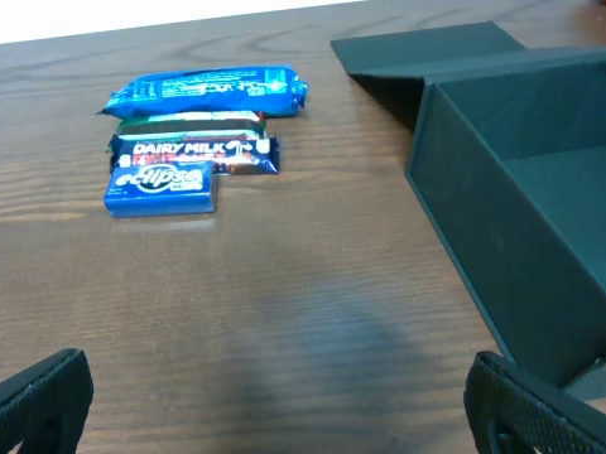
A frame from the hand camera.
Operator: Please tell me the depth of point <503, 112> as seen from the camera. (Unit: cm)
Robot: 30.5
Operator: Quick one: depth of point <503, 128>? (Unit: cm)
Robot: 31.4
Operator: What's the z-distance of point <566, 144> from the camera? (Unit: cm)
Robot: 33.9
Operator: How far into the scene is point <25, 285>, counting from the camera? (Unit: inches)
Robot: 10.2
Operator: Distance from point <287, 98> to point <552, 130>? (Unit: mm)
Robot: 210
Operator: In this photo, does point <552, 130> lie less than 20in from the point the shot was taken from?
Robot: yep
